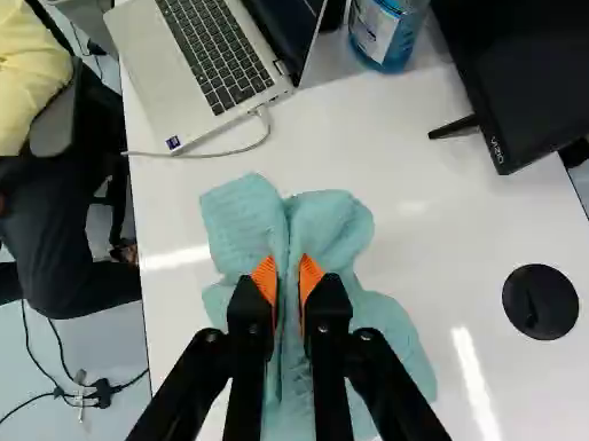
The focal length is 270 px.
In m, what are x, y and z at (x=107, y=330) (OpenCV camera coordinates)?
(-0.809, 0.475, 1.151)

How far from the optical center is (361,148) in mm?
395

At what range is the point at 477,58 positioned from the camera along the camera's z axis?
32.7cm

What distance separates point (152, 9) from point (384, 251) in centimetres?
55.5

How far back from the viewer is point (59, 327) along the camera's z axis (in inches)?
45.79

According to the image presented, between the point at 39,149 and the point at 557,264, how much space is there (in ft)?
2.816

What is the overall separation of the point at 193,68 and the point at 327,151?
255mm

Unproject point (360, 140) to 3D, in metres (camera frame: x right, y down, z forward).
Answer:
(0.094, -0.116, 0.398)

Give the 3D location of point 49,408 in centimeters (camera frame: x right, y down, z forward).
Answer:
(-104.1, 80.1, 110.5)

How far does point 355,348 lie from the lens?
120 millimetres

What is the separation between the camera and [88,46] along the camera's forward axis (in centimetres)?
143.9

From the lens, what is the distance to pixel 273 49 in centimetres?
42.4

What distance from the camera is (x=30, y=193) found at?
564 millimetres

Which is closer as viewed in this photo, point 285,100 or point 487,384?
point 487,384

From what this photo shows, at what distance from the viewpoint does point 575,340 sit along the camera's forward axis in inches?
12.99

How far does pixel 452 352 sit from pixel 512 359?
0.070m

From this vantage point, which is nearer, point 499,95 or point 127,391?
point 499,95

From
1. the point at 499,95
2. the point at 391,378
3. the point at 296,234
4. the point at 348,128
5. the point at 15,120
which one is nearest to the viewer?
the point at 391,378

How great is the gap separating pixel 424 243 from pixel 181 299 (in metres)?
0.333

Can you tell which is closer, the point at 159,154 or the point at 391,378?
the point at 391,378

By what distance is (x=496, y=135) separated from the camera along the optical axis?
32.2cm

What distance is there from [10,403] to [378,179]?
176.7cm

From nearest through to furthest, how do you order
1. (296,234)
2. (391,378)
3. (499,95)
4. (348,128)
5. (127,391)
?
(391,378)
(296,234)
(499,95)
(348,128)
(127,391)
